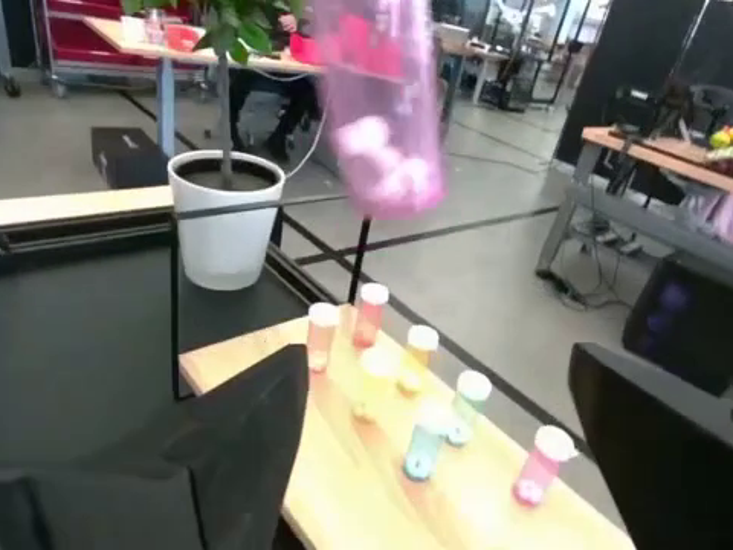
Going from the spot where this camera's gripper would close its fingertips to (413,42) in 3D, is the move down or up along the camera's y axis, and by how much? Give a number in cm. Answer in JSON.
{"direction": "up", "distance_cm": 6.5}

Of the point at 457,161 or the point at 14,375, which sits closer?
the point at 14,375

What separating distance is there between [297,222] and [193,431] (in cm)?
264.5

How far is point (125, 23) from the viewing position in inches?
94.71

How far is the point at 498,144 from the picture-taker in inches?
191.37

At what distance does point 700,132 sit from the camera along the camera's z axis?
254.4cm

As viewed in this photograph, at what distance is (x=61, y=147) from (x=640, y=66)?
12.820 ft

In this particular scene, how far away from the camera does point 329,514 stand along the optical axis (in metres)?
0.336

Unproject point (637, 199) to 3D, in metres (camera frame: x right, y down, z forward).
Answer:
(1.547, -0.431, 2.724)

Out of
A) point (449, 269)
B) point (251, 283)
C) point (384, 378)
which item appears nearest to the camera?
point (384, 378)

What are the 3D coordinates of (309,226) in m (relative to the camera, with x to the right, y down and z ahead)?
(-0.298, -0.256, 2.643)

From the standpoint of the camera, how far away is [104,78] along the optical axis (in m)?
3.891

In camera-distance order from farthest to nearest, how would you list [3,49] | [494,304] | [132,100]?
1. [132,100]
2. [3,49]
3. [494,304]

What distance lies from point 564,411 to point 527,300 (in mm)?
756

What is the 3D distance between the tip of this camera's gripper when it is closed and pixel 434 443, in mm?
275

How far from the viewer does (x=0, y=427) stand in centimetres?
39.7

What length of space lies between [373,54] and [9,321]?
0.538 metres

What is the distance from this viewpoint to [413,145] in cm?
10.5

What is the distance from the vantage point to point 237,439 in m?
0.070

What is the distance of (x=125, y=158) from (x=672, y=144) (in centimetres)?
271.7

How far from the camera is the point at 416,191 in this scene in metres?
0.108

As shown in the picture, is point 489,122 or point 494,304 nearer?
point 494,304

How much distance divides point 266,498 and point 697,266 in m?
2.469

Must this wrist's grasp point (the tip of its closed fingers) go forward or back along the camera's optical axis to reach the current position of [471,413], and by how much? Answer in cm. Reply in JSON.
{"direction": "forward", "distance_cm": 28.5}

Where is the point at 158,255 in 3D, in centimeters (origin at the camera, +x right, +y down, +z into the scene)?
(-26.7, -2.5, 64.6)

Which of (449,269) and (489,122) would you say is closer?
(449,269)

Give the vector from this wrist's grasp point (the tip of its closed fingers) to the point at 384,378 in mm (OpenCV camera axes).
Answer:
(-1, 63, 286)
